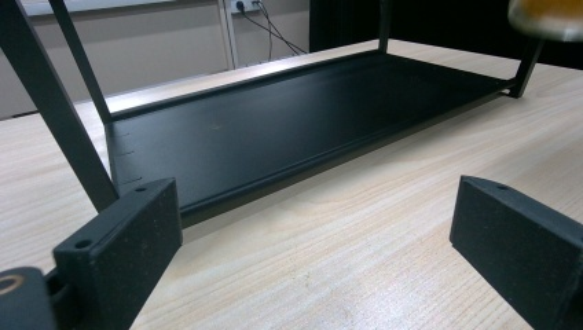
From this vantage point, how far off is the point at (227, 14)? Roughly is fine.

136 cm from the camera.

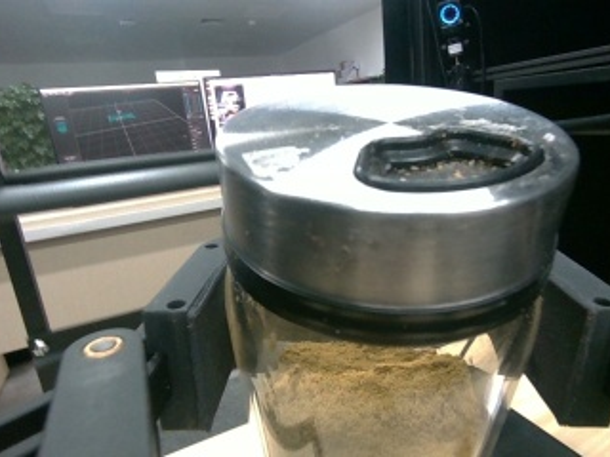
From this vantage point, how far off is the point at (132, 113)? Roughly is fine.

170 cm from the camera.

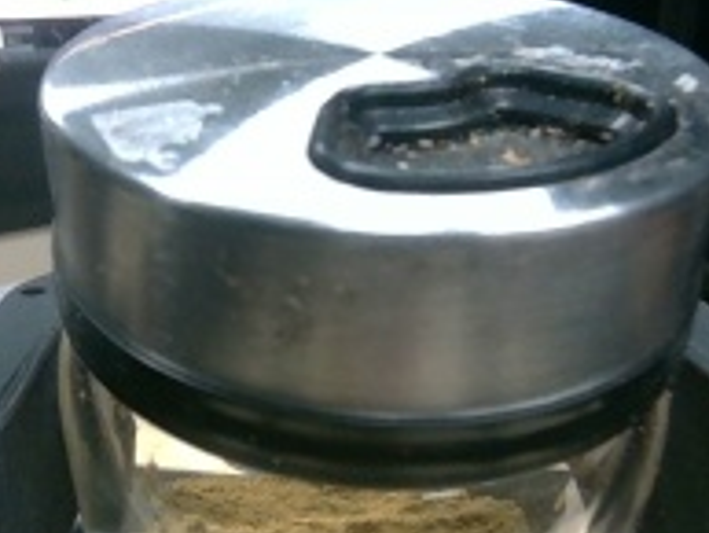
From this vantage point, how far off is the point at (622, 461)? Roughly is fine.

7 cm from the camera.

